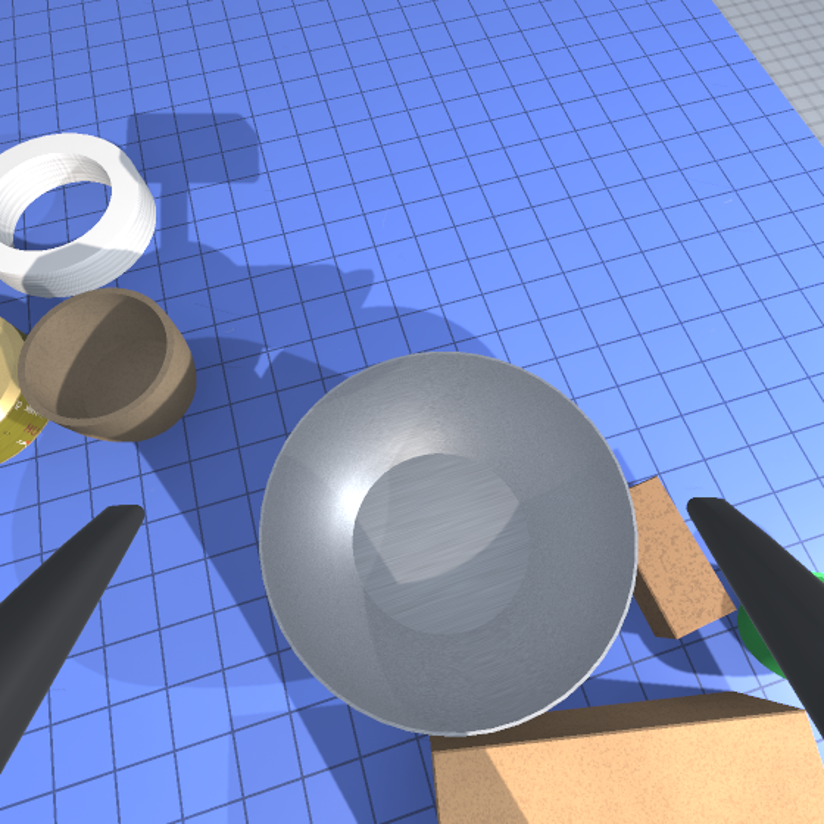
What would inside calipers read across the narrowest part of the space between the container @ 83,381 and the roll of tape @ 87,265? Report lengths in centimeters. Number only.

4.0

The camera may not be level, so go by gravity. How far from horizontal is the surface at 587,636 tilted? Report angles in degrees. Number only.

75

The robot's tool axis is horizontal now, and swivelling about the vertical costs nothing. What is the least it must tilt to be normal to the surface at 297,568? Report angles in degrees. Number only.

25

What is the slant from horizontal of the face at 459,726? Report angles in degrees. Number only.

83

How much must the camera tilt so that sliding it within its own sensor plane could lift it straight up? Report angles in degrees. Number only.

69

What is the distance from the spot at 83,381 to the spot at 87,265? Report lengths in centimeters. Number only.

7.0

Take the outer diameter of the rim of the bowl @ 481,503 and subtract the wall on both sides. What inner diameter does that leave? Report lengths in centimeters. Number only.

14.8

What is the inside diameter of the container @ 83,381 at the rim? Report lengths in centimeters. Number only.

7.0

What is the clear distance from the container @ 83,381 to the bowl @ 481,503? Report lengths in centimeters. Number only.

8.1

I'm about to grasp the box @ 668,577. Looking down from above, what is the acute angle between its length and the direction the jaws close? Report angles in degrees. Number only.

68

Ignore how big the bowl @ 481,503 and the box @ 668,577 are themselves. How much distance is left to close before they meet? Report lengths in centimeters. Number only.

1.7

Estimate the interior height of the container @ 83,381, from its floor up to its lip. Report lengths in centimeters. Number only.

4.2

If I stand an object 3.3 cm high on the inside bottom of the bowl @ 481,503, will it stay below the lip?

yep

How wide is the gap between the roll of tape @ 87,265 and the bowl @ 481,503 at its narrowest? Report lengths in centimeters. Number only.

18.6

